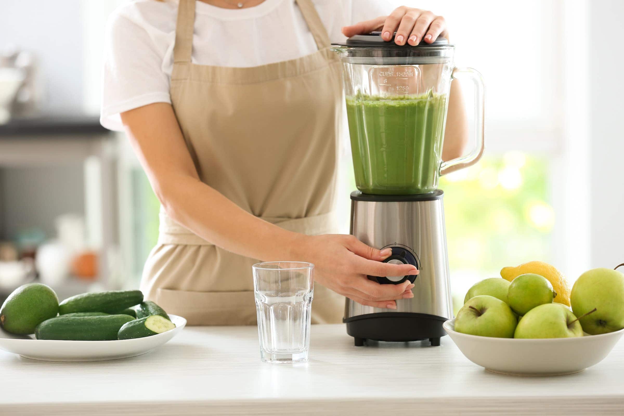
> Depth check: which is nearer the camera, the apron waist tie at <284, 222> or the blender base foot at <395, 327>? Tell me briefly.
That would be the blender base foot.
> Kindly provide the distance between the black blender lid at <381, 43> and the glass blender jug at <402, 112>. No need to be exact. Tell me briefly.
That's roughly 0.1 m.
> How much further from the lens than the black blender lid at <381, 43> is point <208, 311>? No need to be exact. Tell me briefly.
It's 0.3 m deeper.
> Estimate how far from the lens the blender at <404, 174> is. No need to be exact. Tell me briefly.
I'd estimate 1.3 m.
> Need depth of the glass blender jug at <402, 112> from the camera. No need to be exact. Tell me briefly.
The depth is 1.3 m.
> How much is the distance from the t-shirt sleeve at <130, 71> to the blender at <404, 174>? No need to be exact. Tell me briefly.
It comes to 0.5 m.
